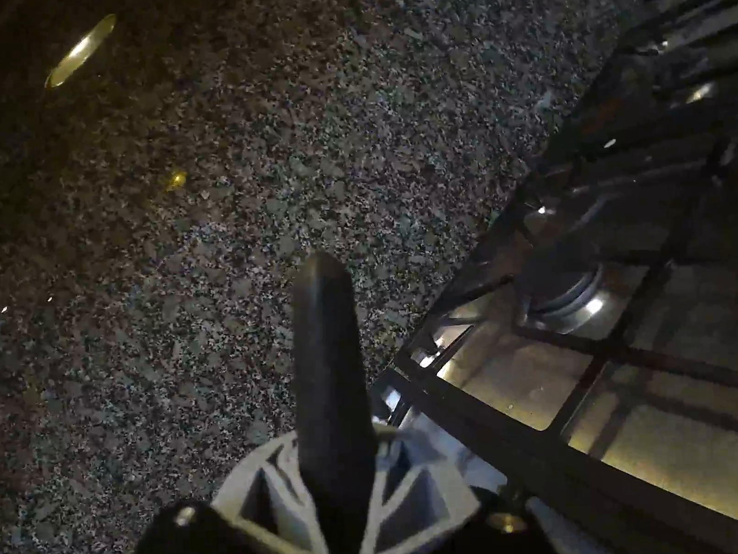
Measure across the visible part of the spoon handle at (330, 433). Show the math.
True size ≈ 1.8 cm
Edges: (297, 436), (374, 430)
Size in pixels = √((374 − 297)² + (436 − 430)²) = 77 px
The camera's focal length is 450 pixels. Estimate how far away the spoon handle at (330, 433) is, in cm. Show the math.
Depth = focal length × true size / size in pixels = 450 × 1.8 / 77 = 10.5 cm
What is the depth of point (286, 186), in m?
0.49
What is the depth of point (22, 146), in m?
0.41
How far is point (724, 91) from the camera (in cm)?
31.8
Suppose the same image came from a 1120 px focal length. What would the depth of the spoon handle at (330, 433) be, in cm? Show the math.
Depth = focal length × true size / size in pixels = 1120 × 1.8 / 77 = 26.2 cm
